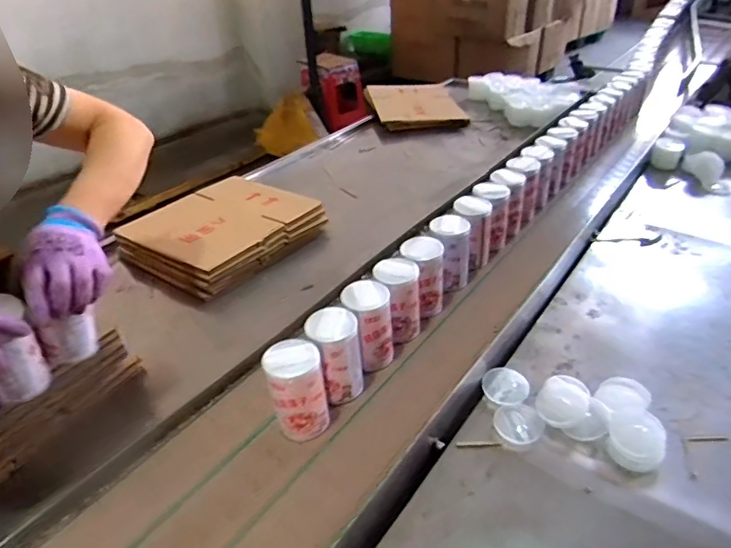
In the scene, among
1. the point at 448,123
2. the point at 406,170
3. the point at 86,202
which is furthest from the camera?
the point at 448,123

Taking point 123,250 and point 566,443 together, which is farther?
point 123,250

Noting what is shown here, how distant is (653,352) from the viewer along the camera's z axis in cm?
76.6

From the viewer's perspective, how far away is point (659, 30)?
1.497 metres

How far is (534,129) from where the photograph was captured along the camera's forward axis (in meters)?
1.402

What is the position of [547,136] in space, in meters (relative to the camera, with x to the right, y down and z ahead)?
(0.378, -0.284, 1.094)

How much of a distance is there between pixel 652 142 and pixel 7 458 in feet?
4.377

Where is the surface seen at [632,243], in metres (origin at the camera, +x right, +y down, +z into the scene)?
(0.522, -0.059, 1.011)

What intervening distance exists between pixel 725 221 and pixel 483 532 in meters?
0.896

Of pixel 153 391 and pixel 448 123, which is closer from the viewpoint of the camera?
pixel 153 391

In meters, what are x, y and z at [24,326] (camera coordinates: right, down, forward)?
(-0.360, 0.056, 0.590)

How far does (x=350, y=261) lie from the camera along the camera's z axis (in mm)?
1005

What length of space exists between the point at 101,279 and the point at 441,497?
464mm

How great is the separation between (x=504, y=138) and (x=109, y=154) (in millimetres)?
991

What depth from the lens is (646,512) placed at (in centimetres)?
55.1

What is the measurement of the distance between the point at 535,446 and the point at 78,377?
61.2 cm

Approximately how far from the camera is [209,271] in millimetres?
927

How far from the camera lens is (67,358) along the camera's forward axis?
668 millimetres

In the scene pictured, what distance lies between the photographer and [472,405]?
0.711 m

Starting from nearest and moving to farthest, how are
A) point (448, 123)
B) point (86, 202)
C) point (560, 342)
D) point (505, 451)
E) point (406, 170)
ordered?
point (505, 451)
point (86, 202)
point (560, 342)
point (406, 170)
point (448, 123)

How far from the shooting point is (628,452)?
0.617 meters

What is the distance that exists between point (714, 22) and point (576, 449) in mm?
1410

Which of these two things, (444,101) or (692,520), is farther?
(444,101)
